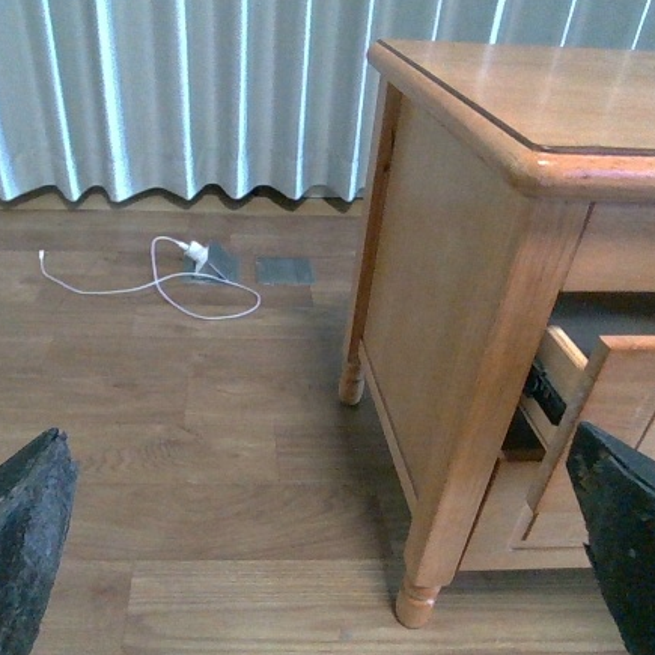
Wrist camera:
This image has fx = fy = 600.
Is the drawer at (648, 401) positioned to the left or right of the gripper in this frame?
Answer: The drawer at (648, 401)? right.
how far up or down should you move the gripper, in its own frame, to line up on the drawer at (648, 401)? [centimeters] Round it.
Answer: Move 14 cm down.
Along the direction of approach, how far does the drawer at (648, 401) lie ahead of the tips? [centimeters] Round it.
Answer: About 19 cm along the axis.
